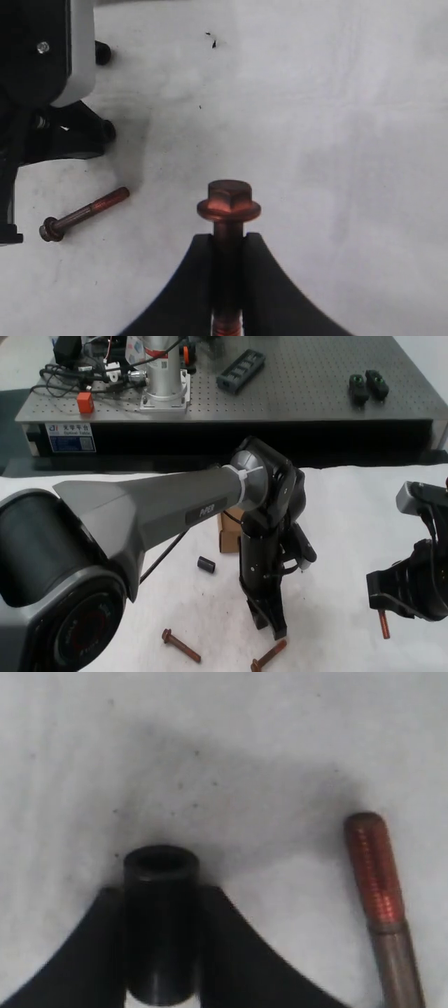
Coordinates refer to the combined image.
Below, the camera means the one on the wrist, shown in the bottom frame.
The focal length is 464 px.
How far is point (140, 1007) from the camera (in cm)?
13.4
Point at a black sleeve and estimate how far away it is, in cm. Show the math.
Pixel: (161, 944)
Endpoints: (157, 1005), (162, 845)
Size in the image = √((162 − 157)² + (1005 − 845)²) = 160 px
Actual size ≈ 3.7 cm
Depth = focal length × actual size / size in the image = 464 × 3.7 / 160 = 10.7 cm
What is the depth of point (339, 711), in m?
0.114
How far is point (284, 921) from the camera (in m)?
0.131
